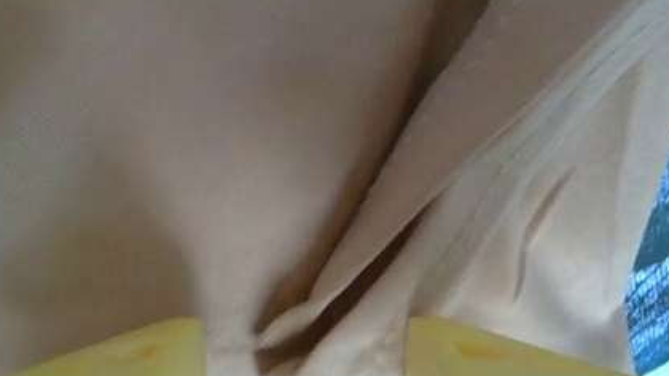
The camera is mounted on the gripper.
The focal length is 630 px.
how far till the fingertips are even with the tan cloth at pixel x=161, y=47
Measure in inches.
0.4
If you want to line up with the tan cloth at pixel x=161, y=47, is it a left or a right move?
left
